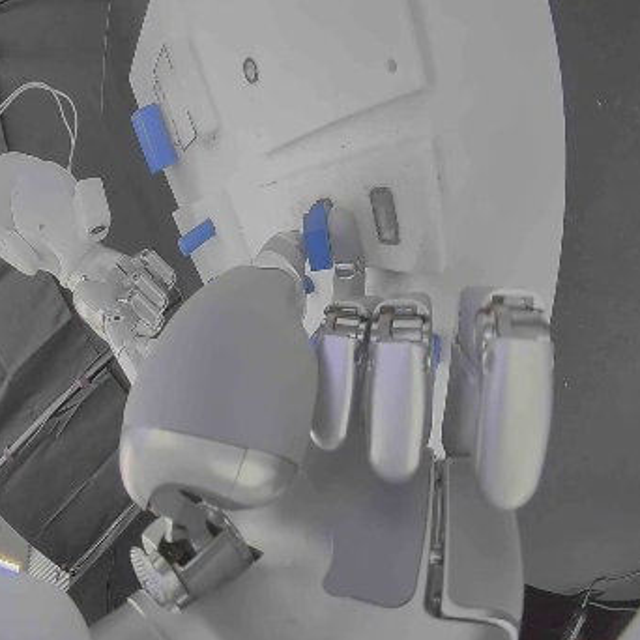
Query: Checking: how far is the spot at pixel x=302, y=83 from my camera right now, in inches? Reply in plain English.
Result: The spot at pixel x=302, y=83 is at a depth of 3.9 in.
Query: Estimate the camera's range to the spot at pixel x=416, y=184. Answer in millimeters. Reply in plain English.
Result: The spot at pixel x=416, y=184 is at a depth of 99 mm.
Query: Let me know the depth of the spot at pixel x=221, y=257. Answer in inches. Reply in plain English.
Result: The distance from the camera to the spot at pixel x=221, y=257 is 10.2 in.
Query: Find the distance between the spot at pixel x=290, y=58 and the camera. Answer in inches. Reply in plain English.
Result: Relative to the camera, the spot at pixel x=290, y=58 sits at a depth of 3.8 in.
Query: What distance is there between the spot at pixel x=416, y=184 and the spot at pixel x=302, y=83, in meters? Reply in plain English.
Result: The Euclidean distance from the spot at pixel x=416, y=184 to the spot at pixel x=302, y=83 measures 0.067 m.
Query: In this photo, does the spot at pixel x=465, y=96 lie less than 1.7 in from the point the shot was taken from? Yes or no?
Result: No
